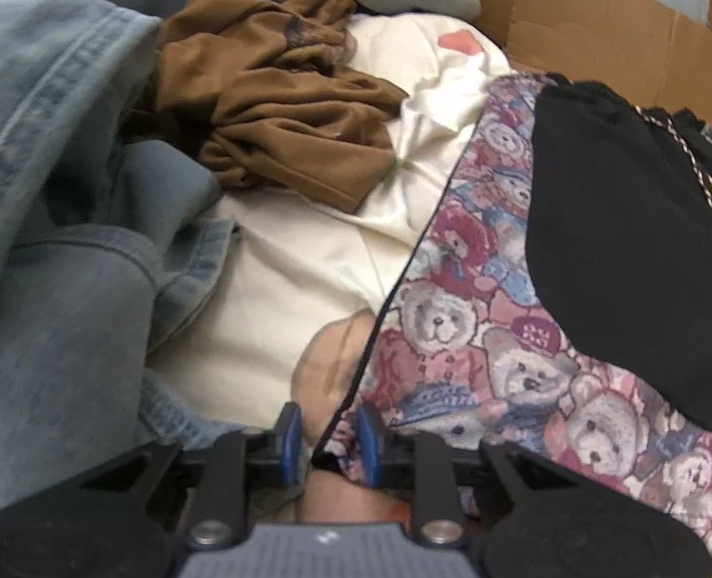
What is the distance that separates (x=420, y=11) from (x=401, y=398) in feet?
1.612

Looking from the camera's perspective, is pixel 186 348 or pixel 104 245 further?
pixel 186 348

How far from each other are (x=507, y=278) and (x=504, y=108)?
190 millimetres

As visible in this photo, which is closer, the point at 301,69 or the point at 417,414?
the point at 417,414

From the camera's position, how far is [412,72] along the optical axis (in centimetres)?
35.5

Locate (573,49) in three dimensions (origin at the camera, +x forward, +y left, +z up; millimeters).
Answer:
(519, -386, 428)

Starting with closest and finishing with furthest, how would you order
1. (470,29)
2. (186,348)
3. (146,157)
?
(186,348), (146,157), (470,29)

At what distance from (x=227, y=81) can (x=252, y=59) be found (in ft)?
0.095

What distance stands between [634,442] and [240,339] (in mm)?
193

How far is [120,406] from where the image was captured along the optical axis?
0.096 metres

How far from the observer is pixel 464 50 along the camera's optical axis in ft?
1.249

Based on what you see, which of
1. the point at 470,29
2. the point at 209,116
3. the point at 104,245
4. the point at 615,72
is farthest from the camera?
the point at 615,72

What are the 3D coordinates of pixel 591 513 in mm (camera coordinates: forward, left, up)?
(54, -44, -39)

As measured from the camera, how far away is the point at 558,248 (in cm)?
21.5

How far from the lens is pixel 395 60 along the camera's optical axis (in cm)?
36.2

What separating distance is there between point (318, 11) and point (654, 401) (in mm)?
448

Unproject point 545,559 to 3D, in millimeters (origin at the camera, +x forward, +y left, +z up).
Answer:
(44, -30, -40)

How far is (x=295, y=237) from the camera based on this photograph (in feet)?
0.702

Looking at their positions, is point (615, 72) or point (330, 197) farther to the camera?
point (615, 72)

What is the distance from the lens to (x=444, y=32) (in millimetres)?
389

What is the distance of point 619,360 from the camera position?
165 millimetres

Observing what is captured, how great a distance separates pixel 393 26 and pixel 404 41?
3.4 centimetres

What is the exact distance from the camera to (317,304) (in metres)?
0.190
